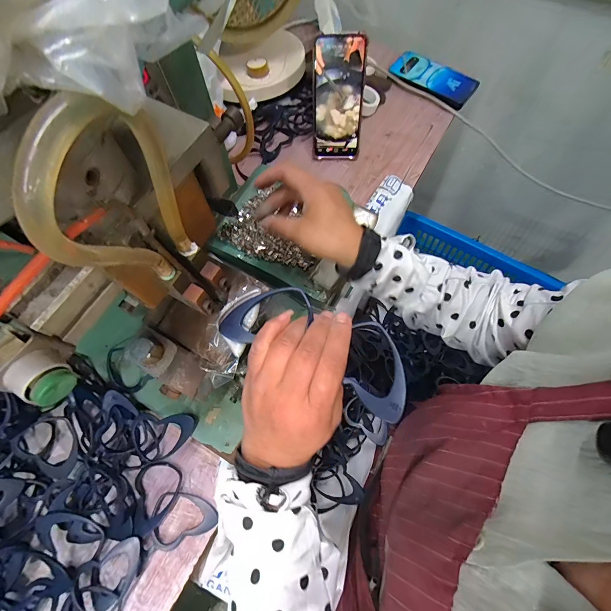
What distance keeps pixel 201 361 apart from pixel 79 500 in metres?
0.281

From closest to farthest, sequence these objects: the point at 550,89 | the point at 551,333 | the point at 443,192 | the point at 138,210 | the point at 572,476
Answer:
the point at 138,210, the point at 572,476, the point at 551,333, the point at 550,89, the point at 443,192

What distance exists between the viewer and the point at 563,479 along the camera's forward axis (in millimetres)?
199

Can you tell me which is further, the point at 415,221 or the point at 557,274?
the point at 557,274

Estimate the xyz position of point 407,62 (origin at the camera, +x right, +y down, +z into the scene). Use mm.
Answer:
(200, -476, 634)

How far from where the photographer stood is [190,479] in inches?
15.52

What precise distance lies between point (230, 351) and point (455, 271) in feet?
0.794

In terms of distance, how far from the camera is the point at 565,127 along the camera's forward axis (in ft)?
2.515

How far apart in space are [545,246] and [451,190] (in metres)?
0.408

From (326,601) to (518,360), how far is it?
233mm

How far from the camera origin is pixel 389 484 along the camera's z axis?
0.343 metres

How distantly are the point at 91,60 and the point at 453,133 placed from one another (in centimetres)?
94.4

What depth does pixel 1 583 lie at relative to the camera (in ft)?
1.087

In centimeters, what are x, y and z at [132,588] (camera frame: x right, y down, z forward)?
(-19.0, 31.0, 35.4)

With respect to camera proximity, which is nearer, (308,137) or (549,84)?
(308,137)

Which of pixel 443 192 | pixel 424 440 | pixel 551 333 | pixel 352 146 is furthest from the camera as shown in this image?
pixel 443 192

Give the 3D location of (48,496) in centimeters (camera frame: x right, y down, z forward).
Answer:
(-29.3, 21.7, 36.8)

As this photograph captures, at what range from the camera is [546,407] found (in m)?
0.226

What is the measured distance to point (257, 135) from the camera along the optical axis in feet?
1.891

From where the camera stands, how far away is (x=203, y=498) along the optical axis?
0.383m

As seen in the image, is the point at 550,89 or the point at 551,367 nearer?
the point at 551,367

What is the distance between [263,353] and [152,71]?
0.808 ft

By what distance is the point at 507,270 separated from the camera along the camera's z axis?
2.857 feet
